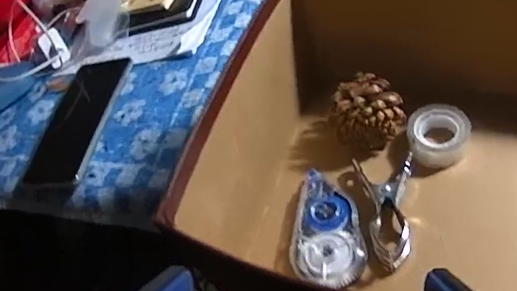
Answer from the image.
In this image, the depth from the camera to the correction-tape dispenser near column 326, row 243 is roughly 0.29m.
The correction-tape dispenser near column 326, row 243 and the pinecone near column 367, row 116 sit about 0.08m from each other.
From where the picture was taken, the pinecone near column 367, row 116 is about 0.31m away.
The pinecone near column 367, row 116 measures 0.05m across.
